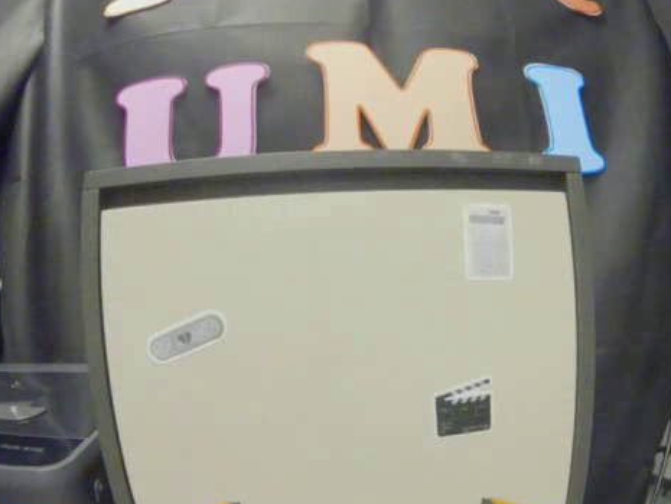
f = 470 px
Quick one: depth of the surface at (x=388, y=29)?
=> 90.5 cm
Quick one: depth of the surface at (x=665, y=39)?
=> 94.0 cm
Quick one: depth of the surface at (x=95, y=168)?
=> 83.6 cm
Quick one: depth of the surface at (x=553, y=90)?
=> 91.2 cm
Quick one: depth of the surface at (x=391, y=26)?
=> 90.7 cm
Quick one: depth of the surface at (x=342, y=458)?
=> 29.0 cm
